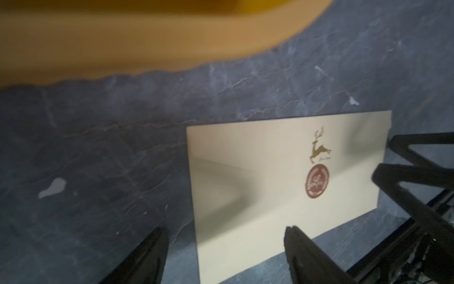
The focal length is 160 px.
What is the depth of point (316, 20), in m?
0.115
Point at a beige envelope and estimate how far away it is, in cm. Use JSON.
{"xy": [260, 188], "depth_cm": 12.1}
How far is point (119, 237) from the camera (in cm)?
8.7
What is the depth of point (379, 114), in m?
0.168
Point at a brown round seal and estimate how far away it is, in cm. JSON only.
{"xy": [317, 179], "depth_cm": 14.5}
